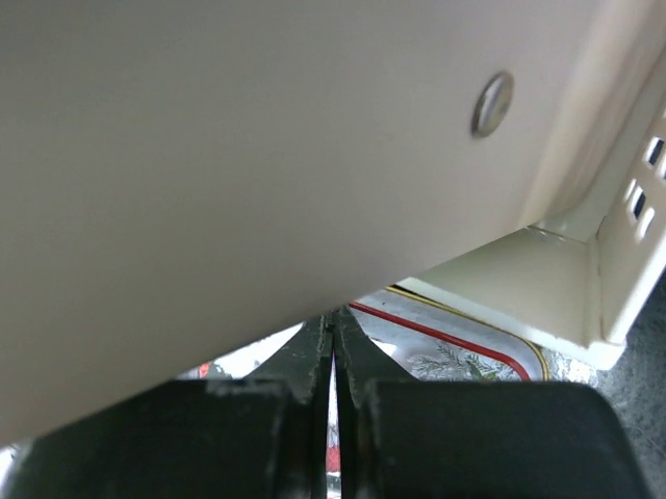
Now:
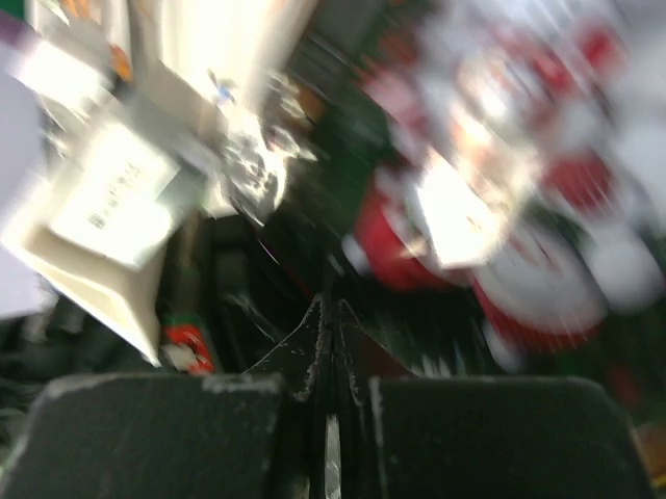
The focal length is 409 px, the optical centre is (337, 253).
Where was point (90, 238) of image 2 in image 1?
out of view
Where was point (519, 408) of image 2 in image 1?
on the gripper
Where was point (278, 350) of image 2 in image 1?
on the gripper
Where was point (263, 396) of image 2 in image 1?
on the gripper
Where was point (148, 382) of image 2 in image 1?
on the gripper
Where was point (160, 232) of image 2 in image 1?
out of view
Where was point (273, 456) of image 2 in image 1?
on the gripper
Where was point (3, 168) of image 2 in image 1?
out of view
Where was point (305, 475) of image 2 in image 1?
on the gripper
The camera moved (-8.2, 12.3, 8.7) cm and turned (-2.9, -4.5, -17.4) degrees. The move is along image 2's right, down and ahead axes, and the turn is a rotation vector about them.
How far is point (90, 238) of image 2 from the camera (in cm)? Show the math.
Match in image 1: out of view, so can't triangulate
Estimated depth ~ 9.7 cm
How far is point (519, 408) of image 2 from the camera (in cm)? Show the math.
Match in image 1: it moves with the camera, so can't triangulate
Estimated depth ~ 3.2 cm
